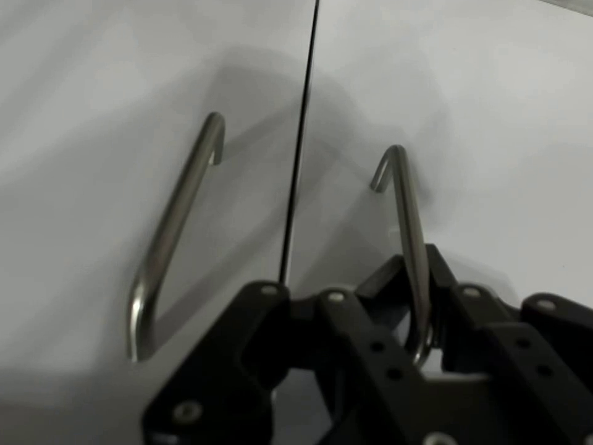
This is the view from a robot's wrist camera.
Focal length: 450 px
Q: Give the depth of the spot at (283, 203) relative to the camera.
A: The depth is 205 mm.
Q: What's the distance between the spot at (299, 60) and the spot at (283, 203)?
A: They're about 157 mm apart.
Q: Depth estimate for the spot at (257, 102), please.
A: 266 mm.
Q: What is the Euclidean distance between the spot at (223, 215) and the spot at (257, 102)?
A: Roughly 100 mm in a straight line.
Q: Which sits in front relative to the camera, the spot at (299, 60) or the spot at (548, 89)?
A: The spot at (299, 60) is closer to the camera.
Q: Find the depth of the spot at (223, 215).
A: About 191 mm.
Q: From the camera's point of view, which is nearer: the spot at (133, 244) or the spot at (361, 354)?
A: That would be the spot at (361, 354).
